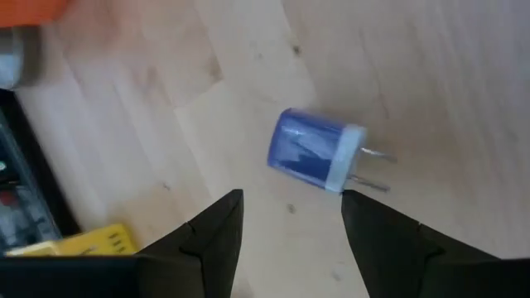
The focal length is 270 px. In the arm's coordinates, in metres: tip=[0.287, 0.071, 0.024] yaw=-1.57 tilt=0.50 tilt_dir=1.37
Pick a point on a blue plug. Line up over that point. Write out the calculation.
Blue plug: pixel (319, 161)
Going straight down, the gripper lands at: (318, 175)
Offset right in the image ≈ 0.010 m
Offset up in the image ≈ 0.017 m
Image right, in the arm's axes = (cos(yaw), sin(yaw)) = (cos(-1.57), sin(-1.57)) = (0.001, -1.000)
Image up, in the arm's axes = (-sin(yaw), cos(yaw)) = (1.000, 0.001)
Move = offset right * image right + offset up * image up = 0.010 * (0.001, -1.000) + 0.017 * (1.000, 0.001) = (0.017, -0.010) m
New position = tip + move = (0.287, 0.071) + (0.017, -0.010) = (0.304, 0.061) m
Length of the move = sqrt(0.017^2 + (-0.010)^2) = 0.01972 m
Already lined up (within 0.02 m)? 0.01972 < 0.02, so yes
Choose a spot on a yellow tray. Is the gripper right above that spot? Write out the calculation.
Yellow tray: pixel (98, 240)
Going straight down, the gripper lands at: (318, 175)
Offset right in the image ≈ -0.177 m
Offset up in the image ≈ -0.081 m
Image right, in the arm's axes = (cos(yaw), sin(yaw)) = (cos(-1.57), sin(-1.57)) = (0.001, -1.000)
Image up, in the arm's axes = (-sin(yaw), cos(yaw)) = (1.000, 0.001)
Move = offset right * image right + offset up * image up = -0.177 * (0.001, -1.000) + (-0.081) * (1.000, 0.001) = (-0.081, 0.177) m
New position = tip + move = (0.287, 0.071) + (-0.081, 0.177) = (0.206, 0.248) m
Length of the move = sqrt((-0.081)^2 + 0.177^2) = 0.195 m
Lined up (within 0.02 m)? 0.195 >= 0.02, so no
